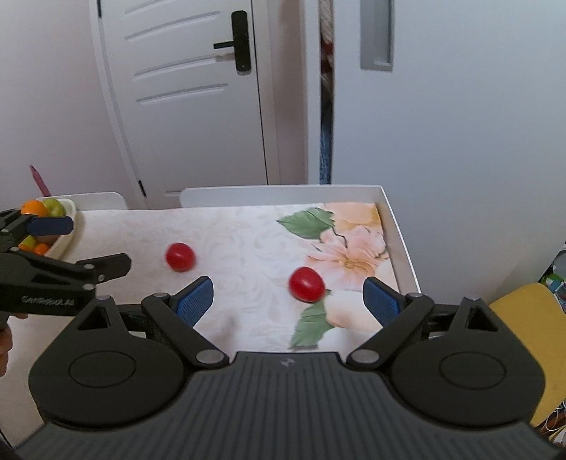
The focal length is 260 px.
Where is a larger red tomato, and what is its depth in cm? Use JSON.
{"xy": [307, 286], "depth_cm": 23.4}
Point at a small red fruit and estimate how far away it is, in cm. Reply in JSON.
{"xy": [179, 256], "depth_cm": 26.6}
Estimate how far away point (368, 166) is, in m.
0.388
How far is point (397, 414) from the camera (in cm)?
3.7
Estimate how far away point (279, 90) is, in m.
1.035
